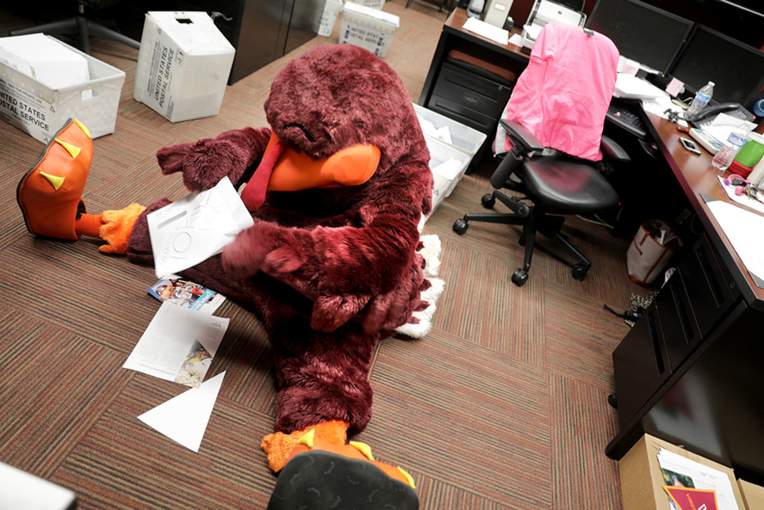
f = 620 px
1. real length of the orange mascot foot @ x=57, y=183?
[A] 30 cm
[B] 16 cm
[A]
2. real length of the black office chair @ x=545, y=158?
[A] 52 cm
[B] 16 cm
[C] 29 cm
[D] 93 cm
[D]
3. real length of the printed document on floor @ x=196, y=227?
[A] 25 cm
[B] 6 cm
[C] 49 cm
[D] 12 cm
[A]
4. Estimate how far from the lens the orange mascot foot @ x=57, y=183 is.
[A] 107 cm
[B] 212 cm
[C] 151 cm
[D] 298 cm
[C]
